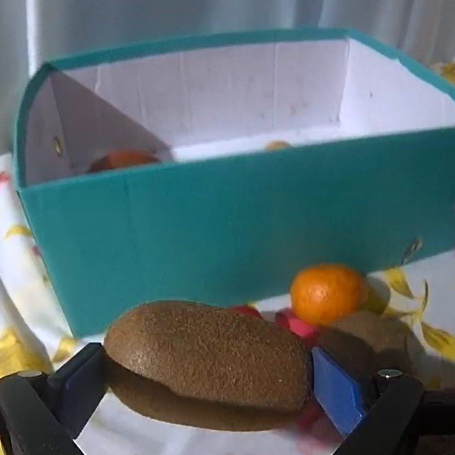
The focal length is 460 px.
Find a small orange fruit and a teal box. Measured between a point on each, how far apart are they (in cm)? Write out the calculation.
Small orange fruit: pixel (328, 291), depth ≈ 23.9 cm
Teal box: pixel (221, 223), depth ≈ 22.8 cm
Gap across the image ≈ 6.9 cm
Depth gap = 23.9 - 22.8 = 1.1 cm
Straight-line distance = √(gap across the image² + depth gap²) = √(6.9² + 1.1²) = 7.0 cm
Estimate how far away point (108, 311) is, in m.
0.25
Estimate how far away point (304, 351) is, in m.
0.14
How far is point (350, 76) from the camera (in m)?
0.41
